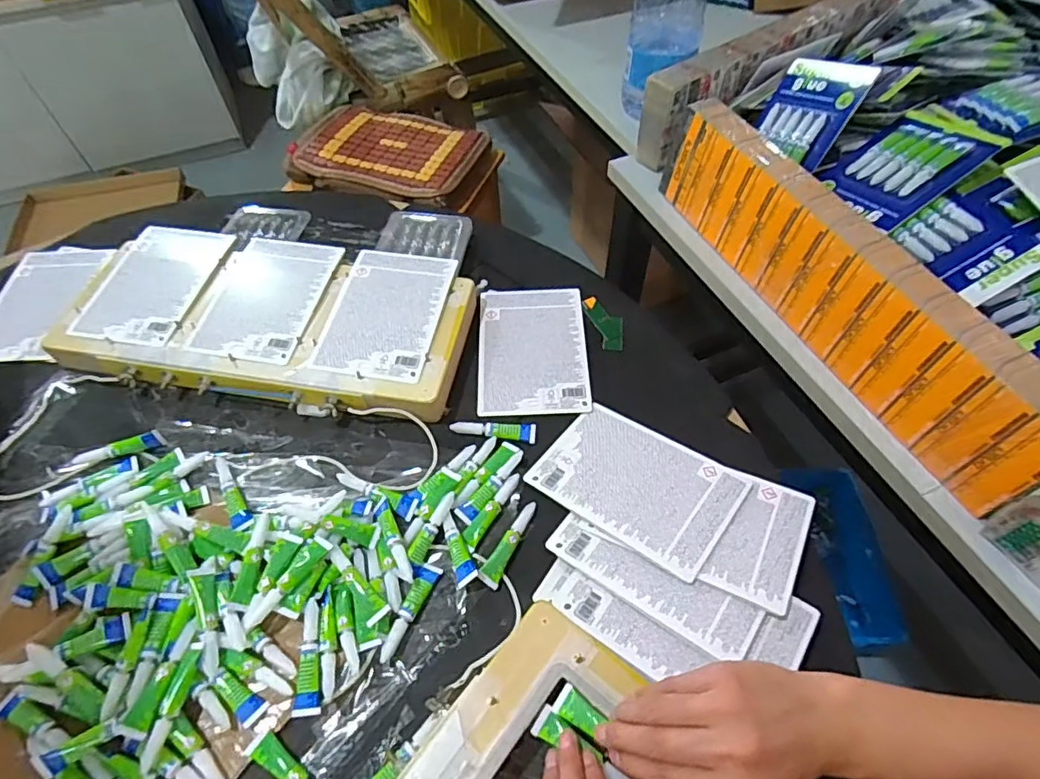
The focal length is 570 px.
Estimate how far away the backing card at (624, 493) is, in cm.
51.1
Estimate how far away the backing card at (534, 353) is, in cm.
61.9
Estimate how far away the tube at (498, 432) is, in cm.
55.5
